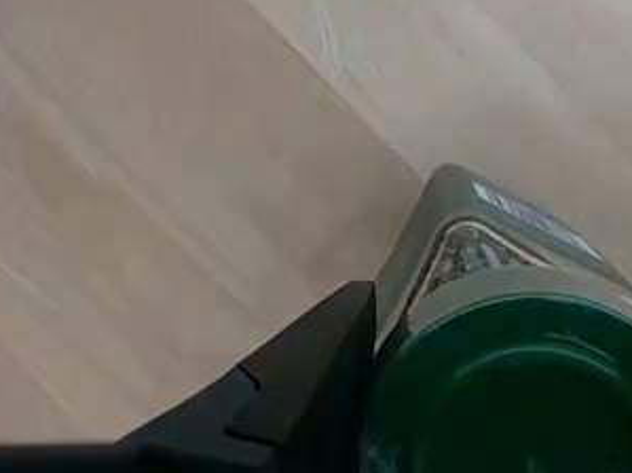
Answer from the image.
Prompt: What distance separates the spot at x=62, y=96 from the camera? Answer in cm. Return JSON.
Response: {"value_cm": 23.1}

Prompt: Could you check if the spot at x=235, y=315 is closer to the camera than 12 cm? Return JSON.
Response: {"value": false}

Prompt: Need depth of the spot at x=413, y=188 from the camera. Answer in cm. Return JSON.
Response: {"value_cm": 20.1}

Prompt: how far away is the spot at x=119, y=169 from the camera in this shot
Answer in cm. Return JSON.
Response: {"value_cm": 22.9}

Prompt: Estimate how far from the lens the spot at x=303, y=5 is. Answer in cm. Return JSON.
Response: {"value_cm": 20.1}

